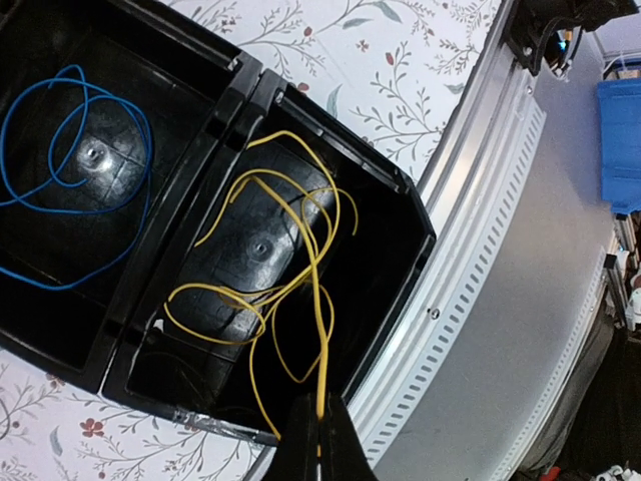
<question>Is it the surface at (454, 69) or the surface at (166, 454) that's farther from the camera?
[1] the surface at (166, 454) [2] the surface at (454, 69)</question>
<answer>2</answer>
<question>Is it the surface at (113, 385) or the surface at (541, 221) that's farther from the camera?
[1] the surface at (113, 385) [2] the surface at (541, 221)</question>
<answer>2</answer>
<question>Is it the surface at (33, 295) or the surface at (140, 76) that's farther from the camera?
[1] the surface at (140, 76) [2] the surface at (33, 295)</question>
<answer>1</answer>
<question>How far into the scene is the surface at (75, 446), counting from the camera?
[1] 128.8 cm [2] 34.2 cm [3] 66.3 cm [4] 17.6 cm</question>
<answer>4</answer>
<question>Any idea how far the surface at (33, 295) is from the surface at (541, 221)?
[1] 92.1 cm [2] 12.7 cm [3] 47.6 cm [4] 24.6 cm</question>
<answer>3</answer>
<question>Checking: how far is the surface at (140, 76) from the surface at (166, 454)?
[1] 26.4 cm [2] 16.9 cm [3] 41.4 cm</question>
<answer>1</answer>
